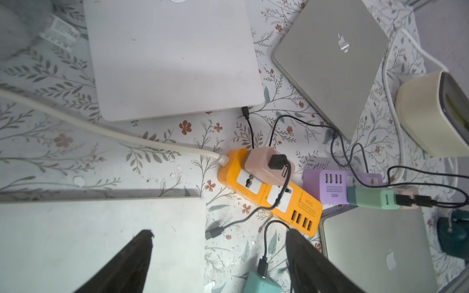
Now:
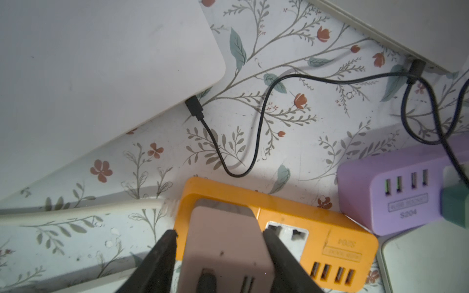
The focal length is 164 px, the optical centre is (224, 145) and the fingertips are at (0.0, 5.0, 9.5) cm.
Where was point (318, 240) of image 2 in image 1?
[296, 196]
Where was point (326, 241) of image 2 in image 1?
[300, 198]
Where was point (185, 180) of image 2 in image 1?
[229, 149]
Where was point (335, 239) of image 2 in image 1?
[304, 199]
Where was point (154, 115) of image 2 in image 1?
[227, 107]
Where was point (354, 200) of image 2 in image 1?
[311, 186]
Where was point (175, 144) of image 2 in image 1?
[229, 128]
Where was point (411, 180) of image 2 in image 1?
[335, 178]
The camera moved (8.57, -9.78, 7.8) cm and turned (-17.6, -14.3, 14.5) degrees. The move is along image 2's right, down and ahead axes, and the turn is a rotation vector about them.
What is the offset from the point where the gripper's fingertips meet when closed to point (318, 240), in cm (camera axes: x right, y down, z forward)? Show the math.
Match in image 1: (296, 196)
Lens distortion: small
Without the rotation = (296, 196) rotated by (17.6, 14.3, -14.5) degrees = (354, 121)
Disparity in y = 121 - 240 = -119 px
Pixels from centre = 121 - 145 = -24 px
Depth = (focal length * move down - pixels from centre * move ahead) / disparity = (164 * (-9.78) - (-24) * 7.8) / (-119) = (-1603.92 - (-187.2)) / (-119) = -1416.72 / (-119) = 11.9 cm
Right of the camera: about 6.9 cm
Down from the camera: about 6.5 cm
From the fingertips = (right, down, depth) - fingertips = (6.9, 6.5, 11.9) - (0.0, 5.0, 9.5) = (6.9, 1.5, 2.4) cm
Would closing now pinch that exact spot? no
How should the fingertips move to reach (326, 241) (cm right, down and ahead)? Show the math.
Match in image 1: (300, 198)
Lens distortion: small
Without the rotation = (300, 198) rotated by (17.6, 14.3, -14.5) degrees = (360, 122)
Disparity in y = 122 - 241 = -119 px
Pixels from centre = 122 - 145 = -23 px
Depth = (focal length * move down - pixels from centre * move ahead) / disparity = (164 * (-9.78) - (-23) * 7.8) / (-119) = (-1603.92 - (-179.4)) / (-119) = -1424.52 / (-119) = 12.0 cm
Right of the camera: about 7.6 cm
Down from the camera: about 6.7 cm
From the fingertips = (right, down, depth) - fingertips = (7.6, 6.7, 12.0) - (0.0, 5.0, 9.5) = (7.6, 1.7, 2.5) cm
Would closing now pinch that exact spot? no
